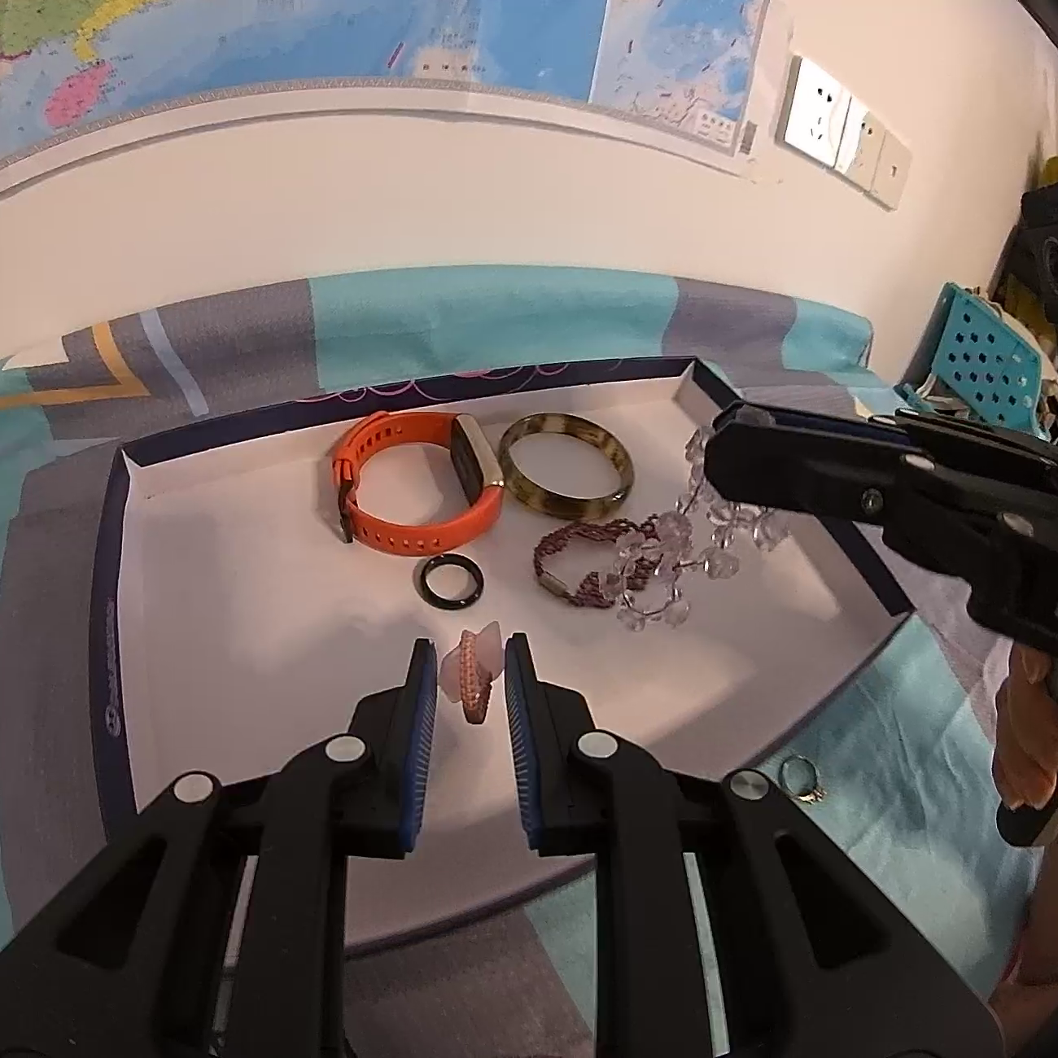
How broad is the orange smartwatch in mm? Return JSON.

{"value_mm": 60}

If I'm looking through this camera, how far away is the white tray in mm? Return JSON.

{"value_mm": 155}

